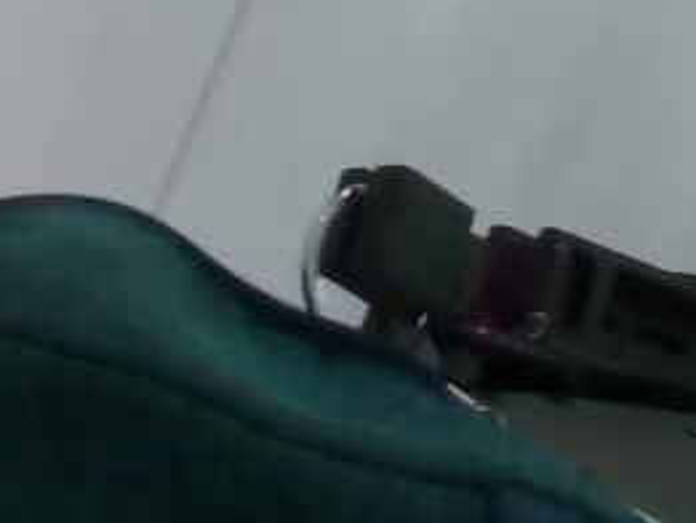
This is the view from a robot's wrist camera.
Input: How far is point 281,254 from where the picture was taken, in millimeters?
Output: 767 mm.
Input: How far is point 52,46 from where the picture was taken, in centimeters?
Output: Estimated at 60.4 cm.
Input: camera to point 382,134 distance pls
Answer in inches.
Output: 31.7 in, roughly.
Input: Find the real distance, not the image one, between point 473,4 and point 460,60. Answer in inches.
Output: About 1.2 in apart.
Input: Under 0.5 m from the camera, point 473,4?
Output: no
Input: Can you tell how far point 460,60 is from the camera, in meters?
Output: Around 0.845 m.
